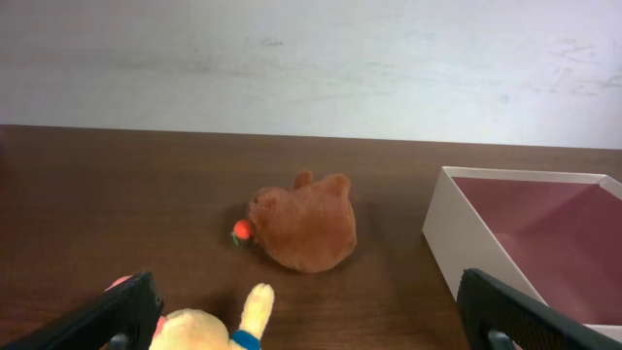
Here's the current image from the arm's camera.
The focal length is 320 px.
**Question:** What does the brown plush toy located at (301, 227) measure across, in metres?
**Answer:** It measures about 0.110 metres.

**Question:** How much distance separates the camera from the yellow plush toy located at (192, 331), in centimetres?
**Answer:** Its depth is about 19.8 centimetres.

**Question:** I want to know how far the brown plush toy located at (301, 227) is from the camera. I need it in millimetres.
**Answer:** 297 millimetres, roughly.

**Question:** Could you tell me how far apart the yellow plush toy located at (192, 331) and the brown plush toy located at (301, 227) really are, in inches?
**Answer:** It's about 5.1 inches.

